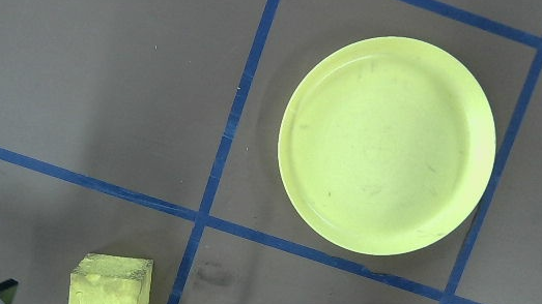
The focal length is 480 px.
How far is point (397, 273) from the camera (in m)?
0.433
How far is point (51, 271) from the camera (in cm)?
43.2
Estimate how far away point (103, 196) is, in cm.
42.4
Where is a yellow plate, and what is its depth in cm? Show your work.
Location: (387, 144)
Edge pixels: (387, 37), (387, 253)
Span in pixels = 253 − 37 = 216 px
True span ≈ 18.4 cm
Distance from the camera = focal length × true span ÷ span in pixels = 480 × 18.4 ÷ 216 = 40.9 cm
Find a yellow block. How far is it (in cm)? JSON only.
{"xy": [108, 301], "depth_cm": 37.8}
